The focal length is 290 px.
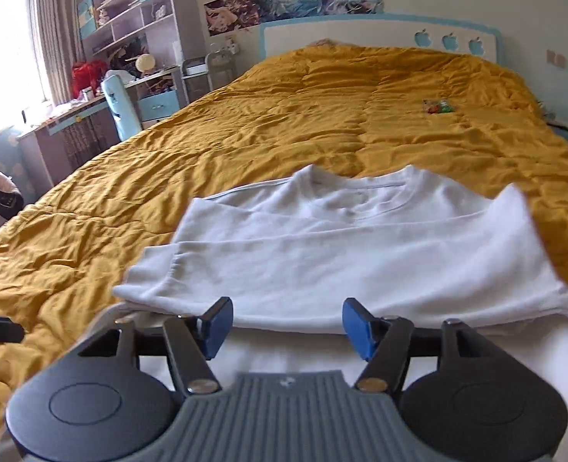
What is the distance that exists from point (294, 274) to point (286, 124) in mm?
602

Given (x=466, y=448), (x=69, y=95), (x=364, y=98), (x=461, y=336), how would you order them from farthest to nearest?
(x=69, y=95) > (x=364, y=98) > (x=461, y=336) > (x=466, y=448)

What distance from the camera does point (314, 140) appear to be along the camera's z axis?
1.850 ft

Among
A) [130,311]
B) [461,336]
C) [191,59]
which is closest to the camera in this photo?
[461,336]

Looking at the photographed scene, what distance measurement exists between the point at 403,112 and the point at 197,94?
1.40m

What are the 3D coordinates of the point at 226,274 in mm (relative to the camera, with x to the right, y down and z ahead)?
(-58, 44, 287)

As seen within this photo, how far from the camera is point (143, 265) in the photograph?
0.30m

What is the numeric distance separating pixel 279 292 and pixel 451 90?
132.0cm

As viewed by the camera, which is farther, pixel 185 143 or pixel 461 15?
pixel 461 15

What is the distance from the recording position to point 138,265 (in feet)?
1.00

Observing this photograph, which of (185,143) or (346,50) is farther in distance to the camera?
(346,50)

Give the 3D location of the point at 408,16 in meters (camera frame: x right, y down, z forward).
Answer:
(0.745, -1.303, 1.264)

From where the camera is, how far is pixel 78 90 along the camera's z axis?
1.82m

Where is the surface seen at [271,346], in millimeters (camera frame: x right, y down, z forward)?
(-10, 87, 207)

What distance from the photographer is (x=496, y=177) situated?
1.264 feet

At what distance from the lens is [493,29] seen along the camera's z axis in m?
1.06

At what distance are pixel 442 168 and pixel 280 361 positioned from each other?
0.39 metres

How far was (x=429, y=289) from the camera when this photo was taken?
0.22 m

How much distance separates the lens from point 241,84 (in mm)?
1316

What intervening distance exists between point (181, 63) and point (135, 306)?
182.5 cm

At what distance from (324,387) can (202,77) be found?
194.0cm

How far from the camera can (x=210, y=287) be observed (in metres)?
0.27

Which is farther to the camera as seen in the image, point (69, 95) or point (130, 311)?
point (69, 95)
